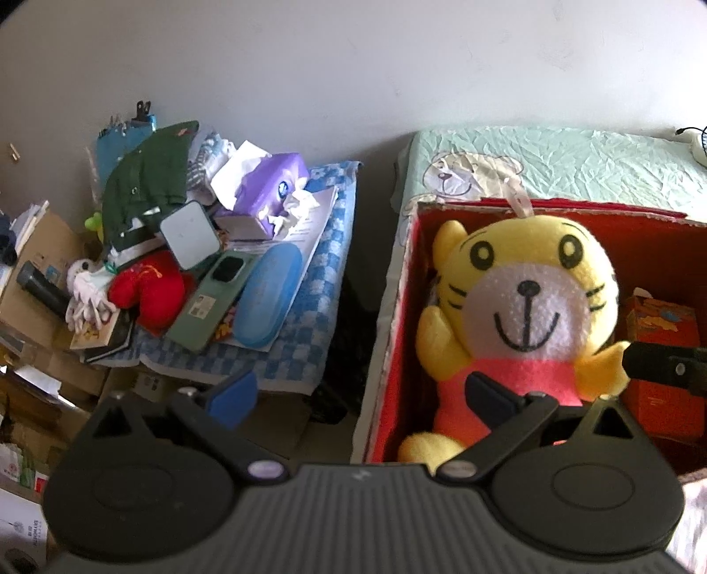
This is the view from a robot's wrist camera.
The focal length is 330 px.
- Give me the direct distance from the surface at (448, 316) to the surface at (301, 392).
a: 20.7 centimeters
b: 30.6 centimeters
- a
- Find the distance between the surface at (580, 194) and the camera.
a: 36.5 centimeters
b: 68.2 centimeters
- a
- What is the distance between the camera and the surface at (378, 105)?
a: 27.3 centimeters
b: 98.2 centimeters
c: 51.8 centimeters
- c
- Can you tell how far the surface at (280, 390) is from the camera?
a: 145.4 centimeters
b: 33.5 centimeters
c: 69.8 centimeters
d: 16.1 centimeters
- b
